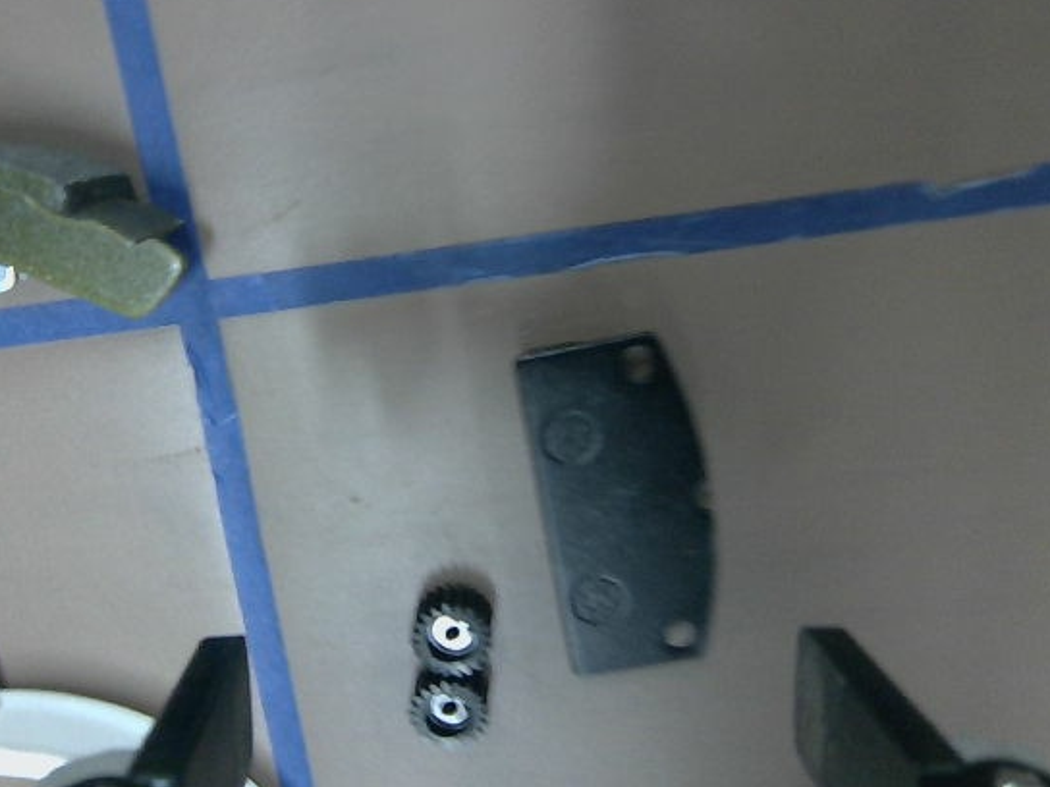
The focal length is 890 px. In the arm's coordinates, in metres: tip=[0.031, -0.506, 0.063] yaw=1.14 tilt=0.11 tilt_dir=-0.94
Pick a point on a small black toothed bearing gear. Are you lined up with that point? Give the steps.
Small black toothed bearing gear: pixel (452, 629)
Where the gripper would land: (511, 493)
Gap right in the picture ~ -0.016 m
Gap up in the picture ~ -0.038 m
Picture right, in the arm's axes = (cos(yaw), sin(yaw)) = (cos(1.14), sin(1.14)) = (0.418, 0.909)
Picture up, in the arm's axes = (-sin(yaw), cos(yaw)) = (-0.909, 0.418)
Move = gap right * picture right + gap up * picture up = -0.016 * (0.418, 0.909) + (-0.038) * (-0.909, 0.418) = (0.028, -0.030) m
New position = tip + move = (0.031, -0.506) + (0.028, -0.030) = (0.059, -0.536) m
Length of the move = sqrt(0.028**2 + (-0.030)**2) = 0.041 m
Lined up (within 0.02 m)? 0.041 >= 0.02, so no
